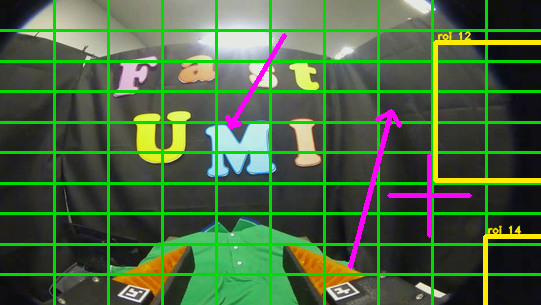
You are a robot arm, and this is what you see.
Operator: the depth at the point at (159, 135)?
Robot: About 869 mm.
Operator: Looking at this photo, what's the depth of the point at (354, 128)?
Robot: About 942 mm.
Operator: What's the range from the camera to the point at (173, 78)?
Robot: About 930 mm.
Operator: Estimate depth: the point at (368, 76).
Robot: About 847 mm.
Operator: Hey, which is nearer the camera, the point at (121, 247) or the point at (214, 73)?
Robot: The point at (121, 247).
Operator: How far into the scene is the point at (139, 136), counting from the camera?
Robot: About 826 mm.
